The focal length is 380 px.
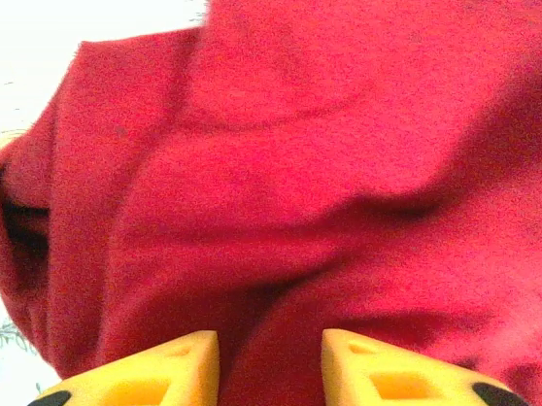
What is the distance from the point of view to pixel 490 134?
0.106m

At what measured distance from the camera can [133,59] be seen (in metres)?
0.133

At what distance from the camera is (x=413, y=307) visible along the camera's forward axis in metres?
0.098

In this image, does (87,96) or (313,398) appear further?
(87,96)

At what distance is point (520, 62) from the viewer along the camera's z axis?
0.350ft

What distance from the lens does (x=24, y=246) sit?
4.89 inches

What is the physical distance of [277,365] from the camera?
0.319 feet

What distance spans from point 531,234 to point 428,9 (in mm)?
70

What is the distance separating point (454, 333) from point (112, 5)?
7.04 inches

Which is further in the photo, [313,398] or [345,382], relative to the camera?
[313,398]

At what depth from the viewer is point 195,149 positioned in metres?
0.105

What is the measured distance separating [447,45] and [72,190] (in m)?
0.118

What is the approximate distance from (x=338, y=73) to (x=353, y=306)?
6.5 centimetres

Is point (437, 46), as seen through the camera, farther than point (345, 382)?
Yes

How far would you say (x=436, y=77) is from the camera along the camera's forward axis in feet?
0.348

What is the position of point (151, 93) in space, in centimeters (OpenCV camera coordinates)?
(-4.1, -3.7, 12.7)

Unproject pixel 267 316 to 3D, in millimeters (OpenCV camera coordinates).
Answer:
(-1, 30, 99)

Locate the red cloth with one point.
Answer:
(338, 120)
